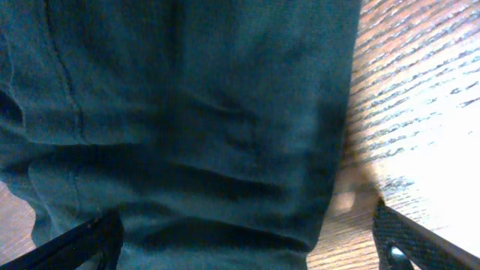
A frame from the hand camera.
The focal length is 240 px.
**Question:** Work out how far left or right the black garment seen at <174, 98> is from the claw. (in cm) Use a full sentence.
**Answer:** For the fingers to line up with the black garment, the hand should shift 2.4 centimeters to the left.

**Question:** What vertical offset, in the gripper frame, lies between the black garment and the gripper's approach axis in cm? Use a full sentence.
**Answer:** Aligning the fingers with the black garment, as seen in the wrist camera, takes a vertical move of 4.5 centimeters up.

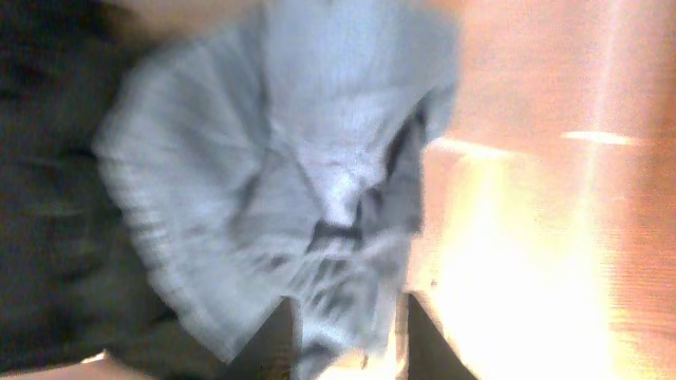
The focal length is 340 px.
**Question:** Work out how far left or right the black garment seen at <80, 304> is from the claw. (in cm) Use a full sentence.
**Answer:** For the fingers to line up with the black garment seen at <80, 304>, the hand should shift 15.2 centimeters to the left.

